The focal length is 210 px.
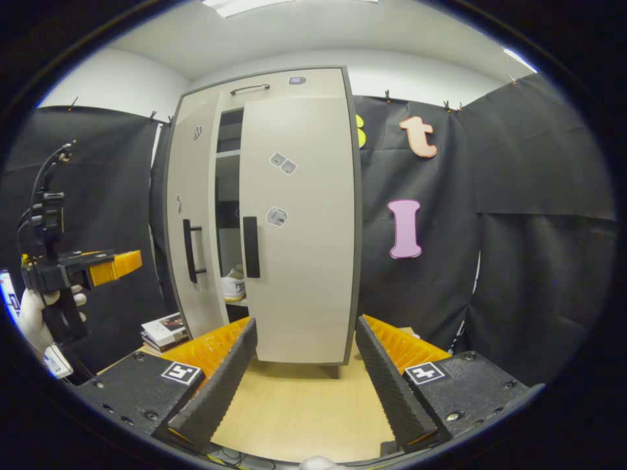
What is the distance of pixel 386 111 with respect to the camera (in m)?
0.92

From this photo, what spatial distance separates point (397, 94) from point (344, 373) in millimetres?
1551

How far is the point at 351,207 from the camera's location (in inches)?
17.56

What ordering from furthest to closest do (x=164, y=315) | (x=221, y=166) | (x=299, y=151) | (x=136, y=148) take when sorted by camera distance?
(x=164, y=315), (x=136, y=148), (x=221, y=166), (x=299, y=151)

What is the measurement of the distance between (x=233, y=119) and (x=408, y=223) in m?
0.91

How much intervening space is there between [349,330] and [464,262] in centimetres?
87.0

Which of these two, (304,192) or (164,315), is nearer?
(304,192)

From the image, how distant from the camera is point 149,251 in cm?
97.5

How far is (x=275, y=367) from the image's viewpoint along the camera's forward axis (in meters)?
0.58

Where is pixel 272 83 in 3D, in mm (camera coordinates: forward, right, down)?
(429, -107, -484)

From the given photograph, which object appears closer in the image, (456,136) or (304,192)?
(304,192)

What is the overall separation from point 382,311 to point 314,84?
116.7 cm

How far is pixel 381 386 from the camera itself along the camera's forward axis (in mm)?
77

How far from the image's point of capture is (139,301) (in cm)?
85.7

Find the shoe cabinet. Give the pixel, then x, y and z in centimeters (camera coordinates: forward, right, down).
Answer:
(301, 260), at (45.5, -2.6, 6.4)

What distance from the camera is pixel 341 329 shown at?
1.590ft

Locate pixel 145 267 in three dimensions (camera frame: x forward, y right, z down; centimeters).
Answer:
(94.1, -99.7, 21.8)

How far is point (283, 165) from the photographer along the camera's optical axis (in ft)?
1.40
